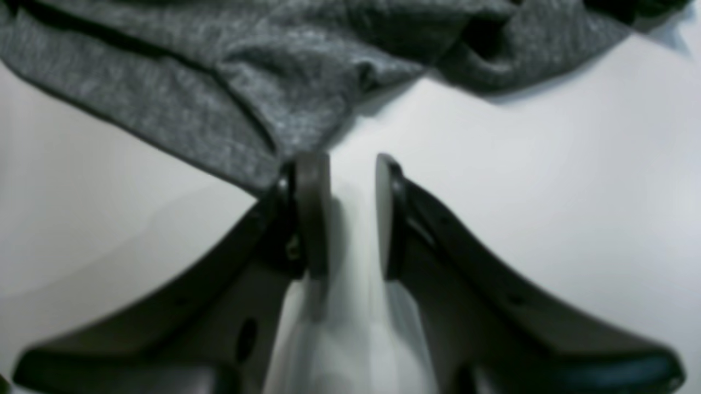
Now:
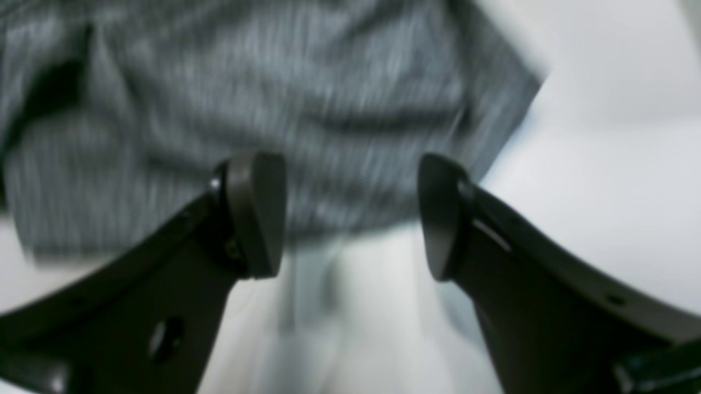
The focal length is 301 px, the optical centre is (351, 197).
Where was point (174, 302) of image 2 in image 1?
on the gripper
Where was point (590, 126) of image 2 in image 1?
out of view
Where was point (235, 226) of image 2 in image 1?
on the gripper
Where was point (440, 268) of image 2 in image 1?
on the gripper
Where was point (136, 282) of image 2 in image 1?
on the gripper
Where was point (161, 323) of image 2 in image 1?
on the gripper
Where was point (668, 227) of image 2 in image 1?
out of view
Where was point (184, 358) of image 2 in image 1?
on the gripper
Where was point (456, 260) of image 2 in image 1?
on the gripper
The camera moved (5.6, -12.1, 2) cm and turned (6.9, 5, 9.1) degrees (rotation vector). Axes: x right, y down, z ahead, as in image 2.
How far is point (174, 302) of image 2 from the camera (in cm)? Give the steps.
In image 1: it moves with the camera, so can't triangulate
Depth ≈ 6.6 cm
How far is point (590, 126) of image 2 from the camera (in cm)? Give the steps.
In image 1: out of view, so can't triangulate
Depth ≈ 17.0 cm
